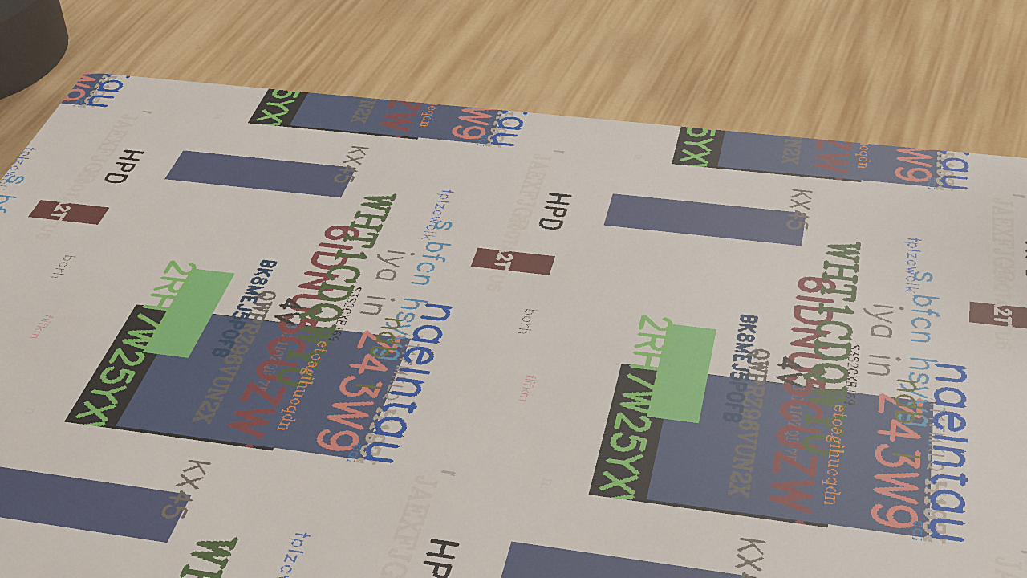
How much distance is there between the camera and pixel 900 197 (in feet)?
1.05

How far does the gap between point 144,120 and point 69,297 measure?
0.06 metres

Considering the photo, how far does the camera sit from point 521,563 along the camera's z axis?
25.1 centimetres

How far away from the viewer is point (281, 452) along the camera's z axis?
272 mm

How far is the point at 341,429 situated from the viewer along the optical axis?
27.5 cm

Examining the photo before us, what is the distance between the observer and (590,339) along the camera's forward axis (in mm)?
290

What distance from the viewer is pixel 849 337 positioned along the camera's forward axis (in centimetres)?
28.8

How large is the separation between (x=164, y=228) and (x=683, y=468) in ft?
0.40

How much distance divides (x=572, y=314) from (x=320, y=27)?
0.14 m

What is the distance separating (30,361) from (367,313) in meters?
0.06

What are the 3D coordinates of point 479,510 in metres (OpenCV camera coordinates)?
(-0.006, 0.037, 0.260)

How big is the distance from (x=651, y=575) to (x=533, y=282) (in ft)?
0.24

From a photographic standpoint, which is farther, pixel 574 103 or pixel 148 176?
pixel 574 103

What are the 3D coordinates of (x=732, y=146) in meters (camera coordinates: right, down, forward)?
(0.047, -0.030, 0.335)

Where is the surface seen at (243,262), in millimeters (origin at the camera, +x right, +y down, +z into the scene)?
(-53, -5, 312)

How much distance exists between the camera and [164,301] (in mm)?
304

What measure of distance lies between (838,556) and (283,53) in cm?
20.4

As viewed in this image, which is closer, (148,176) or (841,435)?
(841,435)

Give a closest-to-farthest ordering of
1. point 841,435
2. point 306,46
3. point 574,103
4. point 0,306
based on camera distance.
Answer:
1. point 841,435
2. point 0,306
3. point 574,103
4. point 306,46

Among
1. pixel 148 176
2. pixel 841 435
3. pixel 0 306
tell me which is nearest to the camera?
pixel 841 435

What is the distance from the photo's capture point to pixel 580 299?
0.30m

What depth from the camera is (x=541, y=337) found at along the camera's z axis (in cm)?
29.1
